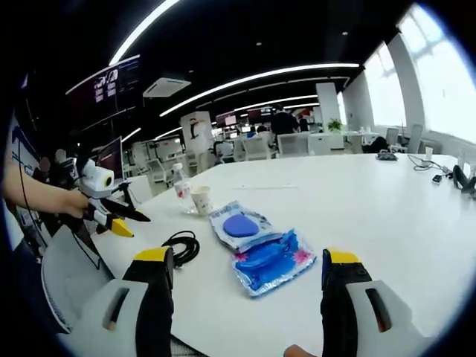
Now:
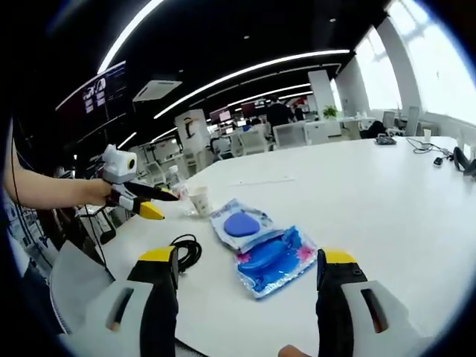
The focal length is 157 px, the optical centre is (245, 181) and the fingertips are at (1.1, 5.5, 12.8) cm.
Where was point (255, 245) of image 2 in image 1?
[253, 246]
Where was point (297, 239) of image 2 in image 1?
[295, 243]
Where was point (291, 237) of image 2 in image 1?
[289, 240]
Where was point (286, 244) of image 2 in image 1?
[284, 247]
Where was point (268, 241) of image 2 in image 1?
[266, 243]
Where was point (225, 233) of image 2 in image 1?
[224, 233]
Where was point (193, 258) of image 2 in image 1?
[190, 254]
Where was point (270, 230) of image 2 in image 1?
[268, 233]
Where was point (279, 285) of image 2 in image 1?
[274, 285]
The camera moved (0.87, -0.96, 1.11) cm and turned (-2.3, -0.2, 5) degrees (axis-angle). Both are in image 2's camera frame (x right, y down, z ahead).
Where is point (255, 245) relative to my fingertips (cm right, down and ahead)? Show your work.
In image 1: (253, 246)
Lens distortion: small
With the camera's turn undone = (253, 246) rotated by (2.3, 0.2, -5) degrees = (259, 238)
Parallax in y = 238 - 245 = -7 px, too small to triangulate
Depth by eye ~ 28.8 cm
Right of the camera ~ 2.0 cm
Down from the camera ~ 12.5 cm
From the fingertips = (right, down, depth) - fingertips = (2.0, 12.5, 28.8) - (1.1, 5.5, 12.8) = (0.9, 7.0, 16.0) cm
Is that point where the fingertips would close? no
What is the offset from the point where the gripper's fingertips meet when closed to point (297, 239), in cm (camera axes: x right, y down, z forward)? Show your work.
In image 1: (295, 243)
Lens distortion: small
With the camera's turn undone = (295, 243) rotated by (2.3, 0.2, -5) degrees = (300, 231)
Parallax in y = 231 - 239 = -8 px, too small to triangulate
Depth by eye ~ 25.6 cm
Right of the camera ~ 9.3 cm
Down from the camera ~ 10.4 cm
From the fingertips = (right, down, depth) - fingertips = (9.3, 10.4, 25.6) - (1.1, 5.5, 12.8) = (8.2, 4.9, 12.8) cm
Is that point where the fingertips would close? no
